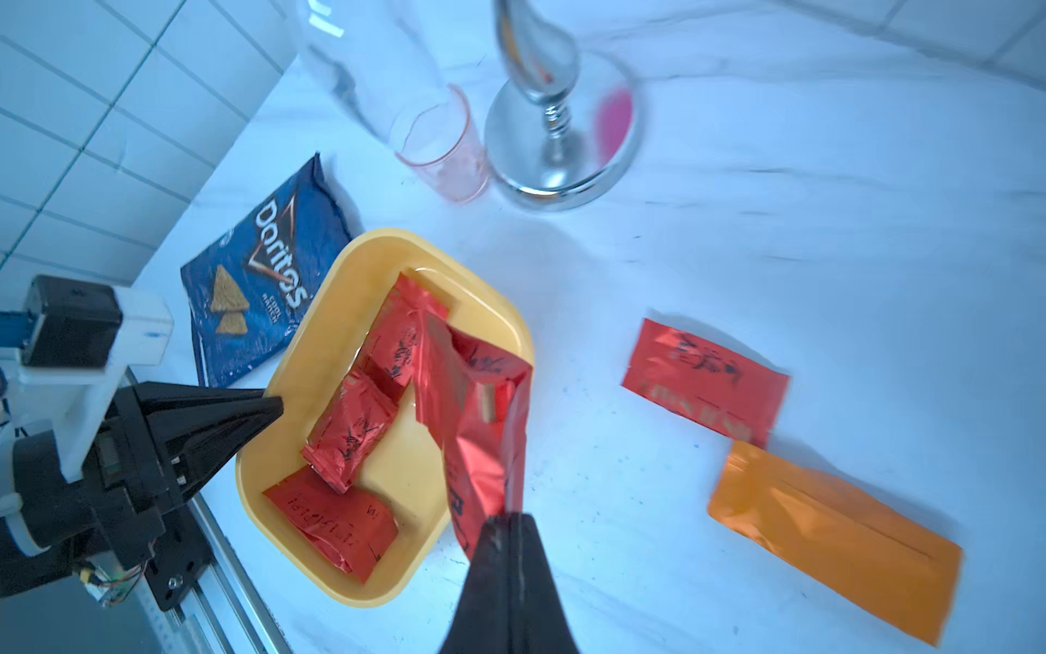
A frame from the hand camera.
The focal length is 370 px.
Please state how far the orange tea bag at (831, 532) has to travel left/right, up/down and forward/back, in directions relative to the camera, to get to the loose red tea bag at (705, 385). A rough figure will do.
left: 57 millimetres, up: 79 millimetres, forward: 40 millimetres
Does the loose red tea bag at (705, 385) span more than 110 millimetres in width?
no
